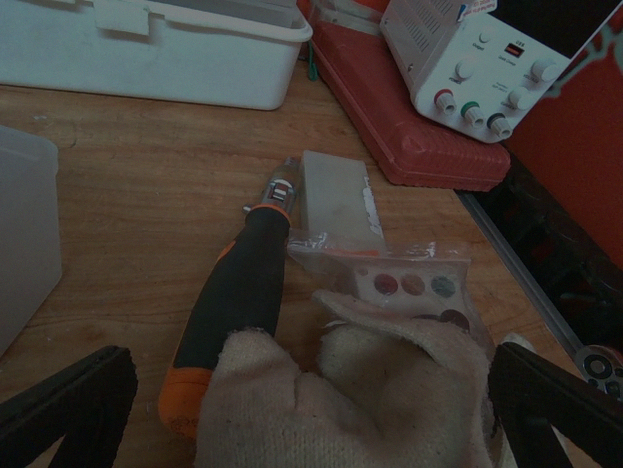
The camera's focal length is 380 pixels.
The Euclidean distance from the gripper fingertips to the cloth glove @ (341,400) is two centimetres.
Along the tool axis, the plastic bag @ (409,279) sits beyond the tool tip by eight centimetres.
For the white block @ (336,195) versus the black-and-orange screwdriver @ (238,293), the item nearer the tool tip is the black-and-orange screwdriver.
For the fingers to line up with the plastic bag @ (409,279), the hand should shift five centimetres right.
